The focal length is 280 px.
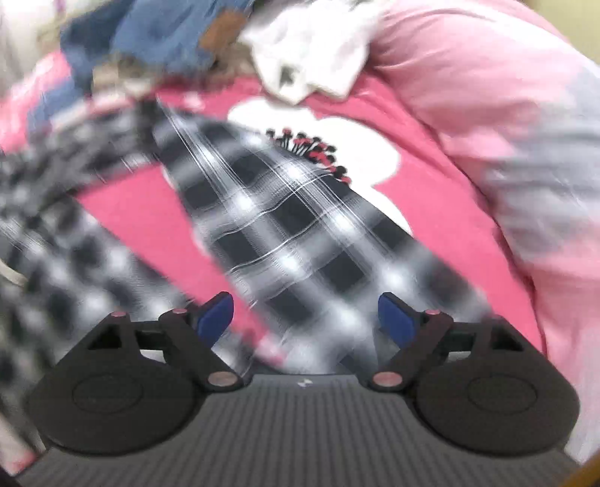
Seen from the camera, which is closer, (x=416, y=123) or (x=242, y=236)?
(x=242, y=236)

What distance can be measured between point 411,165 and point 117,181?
0.957ft

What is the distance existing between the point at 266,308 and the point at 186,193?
0.12 meters

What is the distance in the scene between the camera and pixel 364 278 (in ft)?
0.61

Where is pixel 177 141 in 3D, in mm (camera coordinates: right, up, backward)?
(-130, 105, -254)

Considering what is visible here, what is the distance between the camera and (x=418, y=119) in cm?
28.3

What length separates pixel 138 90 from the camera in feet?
1.02

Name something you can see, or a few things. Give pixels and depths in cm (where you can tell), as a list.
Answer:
- pale pink quilt (488,124)
- white garment (311,64): 28.5 cm

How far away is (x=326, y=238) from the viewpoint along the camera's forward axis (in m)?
0.20

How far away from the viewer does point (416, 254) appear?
0.20 metres

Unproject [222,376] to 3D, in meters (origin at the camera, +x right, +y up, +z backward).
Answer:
(-0.020, -0.032, -0.060)

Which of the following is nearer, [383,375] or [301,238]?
[383,375]

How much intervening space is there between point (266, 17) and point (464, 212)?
0.34 m

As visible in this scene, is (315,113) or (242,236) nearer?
(242,236)

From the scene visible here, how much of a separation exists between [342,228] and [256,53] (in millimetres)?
251

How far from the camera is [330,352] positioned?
0.16 m

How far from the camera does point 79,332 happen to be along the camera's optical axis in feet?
0.50

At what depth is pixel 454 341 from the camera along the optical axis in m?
0.08
